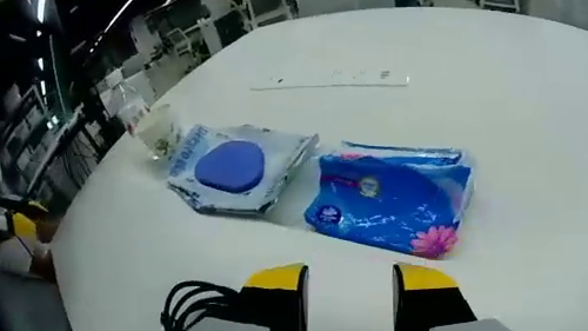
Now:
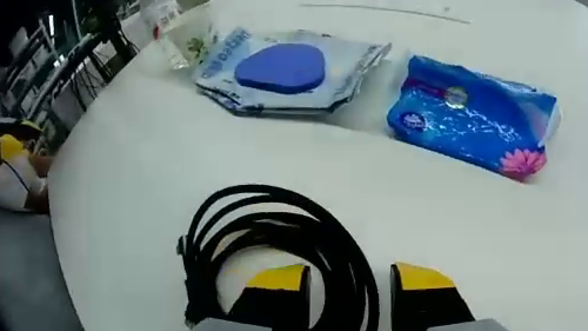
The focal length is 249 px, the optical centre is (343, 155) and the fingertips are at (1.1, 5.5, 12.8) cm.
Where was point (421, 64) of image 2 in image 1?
[333, 161]
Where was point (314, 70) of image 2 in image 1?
[254, 169]
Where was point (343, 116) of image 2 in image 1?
[276, 212]
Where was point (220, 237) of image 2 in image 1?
[187, 313]
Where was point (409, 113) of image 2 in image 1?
[327, 207]
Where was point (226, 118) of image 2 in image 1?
[189, 215]
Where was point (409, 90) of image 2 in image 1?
[327, 184]
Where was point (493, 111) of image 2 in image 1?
[405, 193]
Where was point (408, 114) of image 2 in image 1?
[326, 208]
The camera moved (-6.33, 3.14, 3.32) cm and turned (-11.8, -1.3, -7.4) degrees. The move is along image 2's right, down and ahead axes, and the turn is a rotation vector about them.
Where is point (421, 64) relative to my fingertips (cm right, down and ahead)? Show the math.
Match in image 1: (333, 161)
Lens distortion: too large to triangulate
Estimated depth ≈ 17.6 cm
Right of the camera ≈ 6.0 cm
Down from the camera ≈ -7.0 cm
From the fingertips = (right, down, depth) - fingertips = (6.0, -7.0, 17.6) - (1.1, 5.5, 12.8) = (4.9, -12.5, 4.8) cm
Between the fingers? no
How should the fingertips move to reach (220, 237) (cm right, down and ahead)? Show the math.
Match in image 1: (187, 313)
Lens distortion: too large to triangulate
Estimated depth ≈ 13.6 cm
Right of the camera ≈ -7.7 cm
Down from the camera ≈ 5.1 cm
From the fingertips = (right, down, depth) - fingertips = (-7.7, 5.1, 13.6) - (1.1, 5.5, 12.8) = (-8.8, -0.4, 0.8) cm
Between the fingers? no
